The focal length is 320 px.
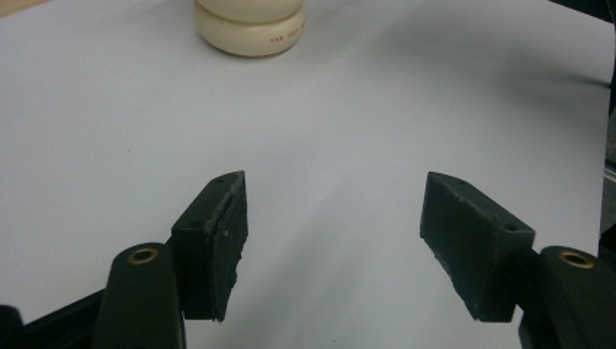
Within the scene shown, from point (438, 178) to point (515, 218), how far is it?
0.026 m

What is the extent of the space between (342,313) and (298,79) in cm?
19.4

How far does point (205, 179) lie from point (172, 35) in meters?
0.166

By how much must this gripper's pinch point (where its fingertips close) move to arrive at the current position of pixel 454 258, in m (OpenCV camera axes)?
(0.030, 0.015, -0.029)

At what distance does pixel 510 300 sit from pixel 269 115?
208 millimetres

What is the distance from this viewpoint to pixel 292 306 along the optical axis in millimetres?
173

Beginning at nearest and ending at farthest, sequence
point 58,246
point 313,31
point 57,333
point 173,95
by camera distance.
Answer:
1. point 57,333
2. point 58,246
3. point 173,95
4. point 313,31

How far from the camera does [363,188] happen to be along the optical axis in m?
0.222

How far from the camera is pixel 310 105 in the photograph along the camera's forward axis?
0.262m

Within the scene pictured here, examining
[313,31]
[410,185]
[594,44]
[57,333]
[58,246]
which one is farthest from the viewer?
[594,44]

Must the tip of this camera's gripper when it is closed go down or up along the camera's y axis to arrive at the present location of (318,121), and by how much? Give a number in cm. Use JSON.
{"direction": "up", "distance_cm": 5.0}

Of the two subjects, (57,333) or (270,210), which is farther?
(270,210)

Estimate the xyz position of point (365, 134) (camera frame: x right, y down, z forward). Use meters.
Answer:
(0.045, -0.032, 0.251)

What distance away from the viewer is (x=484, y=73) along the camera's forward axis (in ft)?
1.043

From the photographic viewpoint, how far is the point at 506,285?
0.071 m

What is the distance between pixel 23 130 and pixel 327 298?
0.233 m

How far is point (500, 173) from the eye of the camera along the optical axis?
0.802 ft

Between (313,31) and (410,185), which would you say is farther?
(313,31)

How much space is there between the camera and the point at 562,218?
227 mm

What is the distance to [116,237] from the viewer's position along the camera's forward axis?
0.182 m

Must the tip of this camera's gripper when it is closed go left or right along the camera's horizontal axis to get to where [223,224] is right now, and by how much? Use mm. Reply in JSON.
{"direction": "left", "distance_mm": 30}

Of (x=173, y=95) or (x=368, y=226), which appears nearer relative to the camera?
(x=368, y=226)

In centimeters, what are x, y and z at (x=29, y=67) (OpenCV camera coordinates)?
(-22.1, -8.5, 24.9)

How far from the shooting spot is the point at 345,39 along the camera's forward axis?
0.322m

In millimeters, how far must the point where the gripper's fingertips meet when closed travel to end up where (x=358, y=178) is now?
116

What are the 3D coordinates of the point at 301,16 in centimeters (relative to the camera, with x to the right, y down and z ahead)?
(-0.6, -14.3, 28.4)

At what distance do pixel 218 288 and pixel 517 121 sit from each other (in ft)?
1.003
